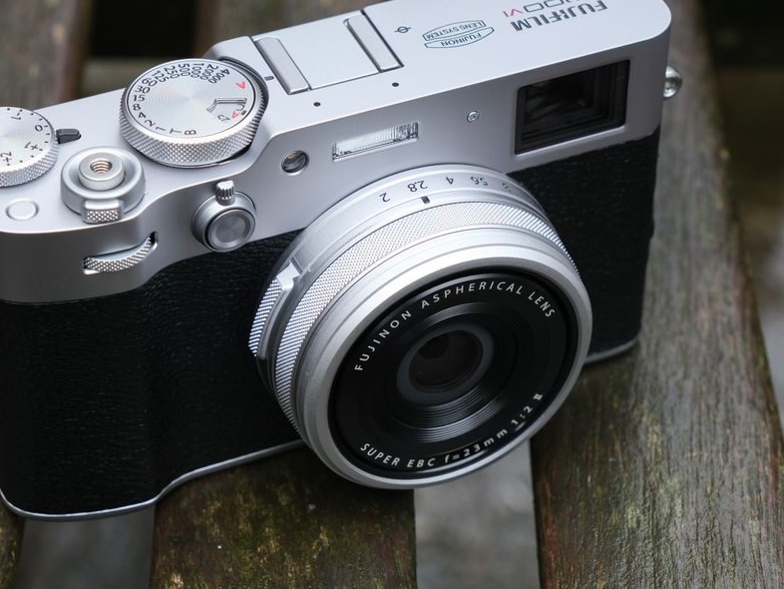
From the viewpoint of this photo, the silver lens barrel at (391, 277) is 14.5 in away.
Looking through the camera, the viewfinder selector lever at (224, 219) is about 14.3 in away.
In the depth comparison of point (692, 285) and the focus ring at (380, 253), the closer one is the focus ring at (380, 253).
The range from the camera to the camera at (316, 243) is 14.8 in.
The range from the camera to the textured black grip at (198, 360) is 15.4 in.
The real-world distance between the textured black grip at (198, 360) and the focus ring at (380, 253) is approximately 1.6 in.
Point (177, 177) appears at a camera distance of 14.2 in.
